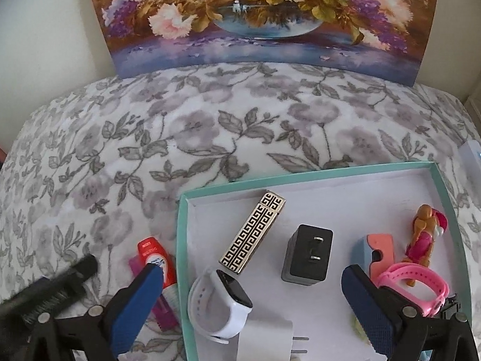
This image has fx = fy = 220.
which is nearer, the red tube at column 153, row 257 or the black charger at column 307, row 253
the black charger
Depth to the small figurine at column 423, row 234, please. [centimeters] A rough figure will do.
15 centimeters
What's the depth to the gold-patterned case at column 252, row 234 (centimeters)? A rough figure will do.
19 centimeters
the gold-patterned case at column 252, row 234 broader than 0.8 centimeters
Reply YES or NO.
YES
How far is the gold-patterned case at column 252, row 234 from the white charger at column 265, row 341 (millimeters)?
93 millimeters
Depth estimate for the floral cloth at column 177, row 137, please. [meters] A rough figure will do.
0.26 meters
